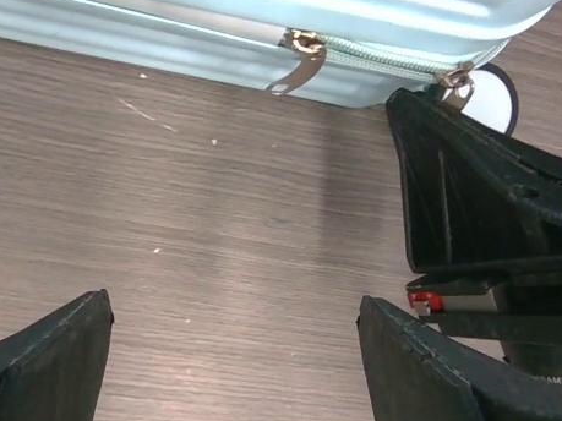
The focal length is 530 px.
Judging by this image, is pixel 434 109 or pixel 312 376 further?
pixel 312 376

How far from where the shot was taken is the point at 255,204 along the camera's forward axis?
0.32 m

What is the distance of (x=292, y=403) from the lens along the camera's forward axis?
1.059 feet

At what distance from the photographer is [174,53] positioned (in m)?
0.25

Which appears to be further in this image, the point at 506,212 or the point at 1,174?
the point at 1,174

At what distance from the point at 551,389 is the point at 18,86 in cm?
29.4

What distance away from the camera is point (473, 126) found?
0.22 metres

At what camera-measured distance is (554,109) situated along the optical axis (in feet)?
1.25

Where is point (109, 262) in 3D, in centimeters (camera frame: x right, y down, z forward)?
(-9.9, 3.0, 29.7)

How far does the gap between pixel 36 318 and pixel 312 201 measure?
0.18 m

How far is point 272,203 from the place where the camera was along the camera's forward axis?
1.062 ft

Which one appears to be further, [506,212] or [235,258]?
[235,258]

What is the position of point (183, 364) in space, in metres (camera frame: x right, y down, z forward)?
(-0.058, 0.091, 0.306)

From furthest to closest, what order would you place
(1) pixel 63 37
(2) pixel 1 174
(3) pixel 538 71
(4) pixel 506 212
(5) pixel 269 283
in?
1. (3) pixel 538 71
2. (5) pixel 269 283
3. (2) pixel 1 174
4. (1) pixel 63 37
5. (4) pixel 506 212

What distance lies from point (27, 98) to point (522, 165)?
25.0cm

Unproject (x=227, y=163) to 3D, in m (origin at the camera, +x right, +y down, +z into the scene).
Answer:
(-0.033, -0.028, 0.317)

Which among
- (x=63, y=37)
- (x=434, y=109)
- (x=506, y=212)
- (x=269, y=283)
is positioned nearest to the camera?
(x=506, y=212)

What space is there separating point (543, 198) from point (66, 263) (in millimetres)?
237

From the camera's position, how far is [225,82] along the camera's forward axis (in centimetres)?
29.8

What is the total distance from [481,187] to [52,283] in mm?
226

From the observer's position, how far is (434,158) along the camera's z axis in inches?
8.94

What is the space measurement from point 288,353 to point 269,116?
0.14 m

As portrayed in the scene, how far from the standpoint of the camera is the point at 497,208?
0.20 metres
